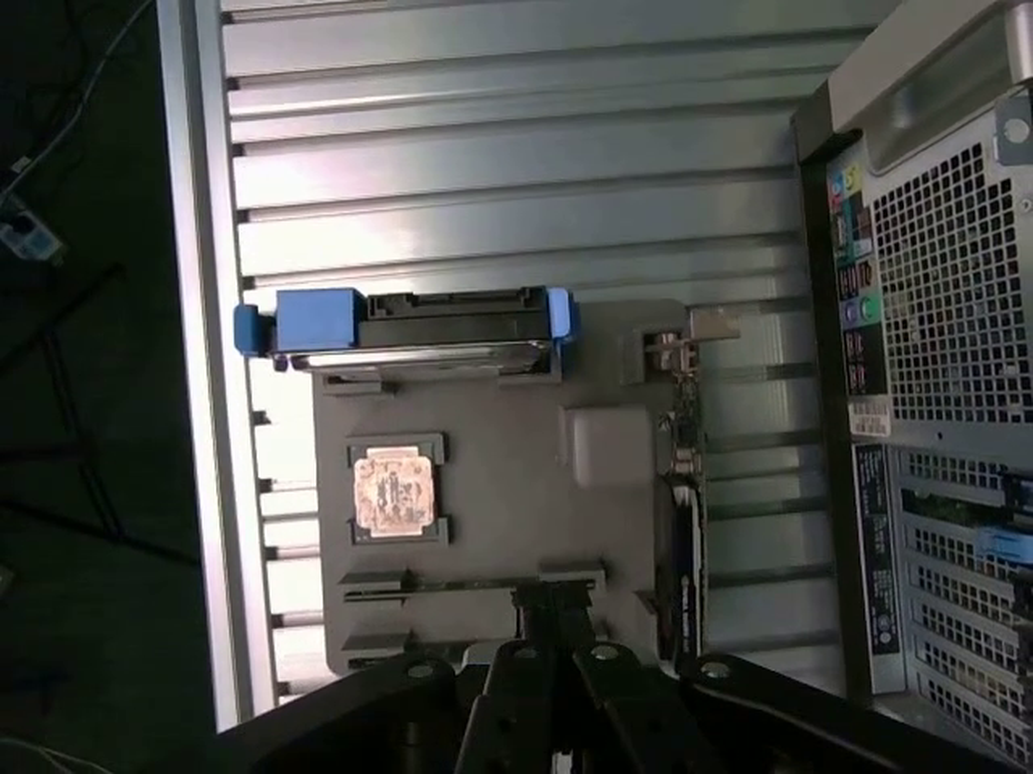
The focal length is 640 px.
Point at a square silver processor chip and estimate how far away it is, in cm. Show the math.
Location: (393, 474)
Endpoints: (393, 447), (393, 536)
Size in the image = 536 - 447 = 89 px
Real size: about 4.9 cm
Distance = focal length * real size / size in the image = 640 * 4.9 / 89 = 35.2 cm
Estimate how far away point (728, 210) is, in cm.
37.5
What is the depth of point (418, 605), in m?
0.361
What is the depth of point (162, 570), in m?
1.201
